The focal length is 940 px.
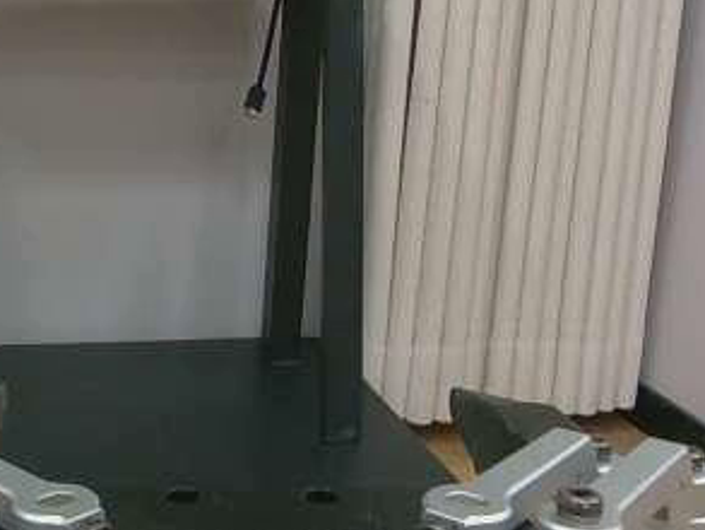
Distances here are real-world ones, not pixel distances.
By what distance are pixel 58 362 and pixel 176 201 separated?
25.9 cm

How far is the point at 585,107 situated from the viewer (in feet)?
3.937

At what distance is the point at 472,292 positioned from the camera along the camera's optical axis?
3.988 feet

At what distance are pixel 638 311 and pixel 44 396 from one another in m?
0.764

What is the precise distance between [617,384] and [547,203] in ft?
0.897

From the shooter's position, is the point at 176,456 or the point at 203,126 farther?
the point at 203,126

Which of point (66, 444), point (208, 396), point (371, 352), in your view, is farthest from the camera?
point (371, 352)

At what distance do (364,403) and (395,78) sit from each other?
38.1cm

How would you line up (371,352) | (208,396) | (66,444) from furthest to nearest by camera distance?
(371,352) > (208,396) > (66,444)

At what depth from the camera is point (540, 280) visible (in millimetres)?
1245

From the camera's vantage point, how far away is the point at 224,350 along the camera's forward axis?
1228 mm

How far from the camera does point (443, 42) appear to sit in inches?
43.95

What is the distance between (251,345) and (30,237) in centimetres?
32.3

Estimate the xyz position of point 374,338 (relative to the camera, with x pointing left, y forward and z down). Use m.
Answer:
(-0.023, 1.195, 0.090)

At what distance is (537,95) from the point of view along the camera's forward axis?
1.177 meters

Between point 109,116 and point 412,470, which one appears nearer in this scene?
point 412,470

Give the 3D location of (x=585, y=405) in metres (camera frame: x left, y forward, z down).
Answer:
(-0.292, 1.299, 0.179)

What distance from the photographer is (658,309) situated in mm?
1333

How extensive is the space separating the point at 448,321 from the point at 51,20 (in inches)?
24.26

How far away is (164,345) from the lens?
121.9 centimetres

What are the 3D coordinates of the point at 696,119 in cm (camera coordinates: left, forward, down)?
(-41.9, 124.4, -18.3)

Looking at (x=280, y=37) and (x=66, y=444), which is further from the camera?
(x=280, y=37)

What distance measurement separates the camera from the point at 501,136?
117.8 cm
